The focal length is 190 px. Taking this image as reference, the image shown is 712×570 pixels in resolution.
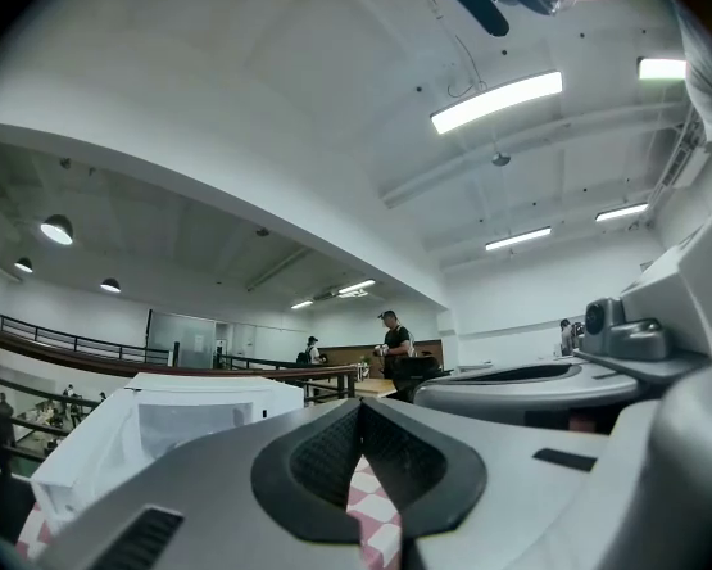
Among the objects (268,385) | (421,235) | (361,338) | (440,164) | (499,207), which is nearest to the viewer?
(268,385)

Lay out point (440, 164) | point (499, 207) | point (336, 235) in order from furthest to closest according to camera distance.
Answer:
point (499, 207) → point (440, 164) → point (336, 235)

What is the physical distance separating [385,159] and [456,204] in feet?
4.95

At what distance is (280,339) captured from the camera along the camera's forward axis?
19.580ft

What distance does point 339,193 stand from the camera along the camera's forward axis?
2.20 meters

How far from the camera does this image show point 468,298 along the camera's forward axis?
436.7 centimetres

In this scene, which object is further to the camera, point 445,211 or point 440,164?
point 445,211

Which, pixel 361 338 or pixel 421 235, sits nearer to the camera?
pixel 421 235

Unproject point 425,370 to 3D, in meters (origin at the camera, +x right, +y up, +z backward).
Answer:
(0.542, -0.659, -1.374)

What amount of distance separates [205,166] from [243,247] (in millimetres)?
3541

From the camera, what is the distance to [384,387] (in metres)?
2.00

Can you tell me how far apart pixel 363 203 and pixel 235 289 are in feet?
17.45

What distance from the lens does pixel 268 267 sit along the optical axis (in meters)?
5.20

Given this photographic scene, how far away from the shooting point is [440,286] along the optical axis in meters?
4.34

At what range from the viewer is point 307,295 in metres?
6.46

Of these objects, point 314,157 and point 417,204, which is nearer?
point 314,157

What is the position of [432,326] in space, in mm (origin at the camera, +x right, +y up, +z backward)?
(2024, -1076, -4809)

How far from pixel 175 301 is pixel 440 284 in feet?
23.61

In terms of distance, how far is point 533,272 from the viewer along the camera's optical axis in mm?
3524

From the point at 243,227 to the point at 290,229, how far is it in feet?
8.98

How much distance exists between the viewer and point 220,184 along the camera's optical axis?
44.98 inches

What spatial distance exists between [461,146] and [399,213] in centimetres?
150.4

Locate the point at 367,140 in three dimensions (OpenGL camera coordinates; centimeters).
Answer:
(14.9, 189.7, -225.7)
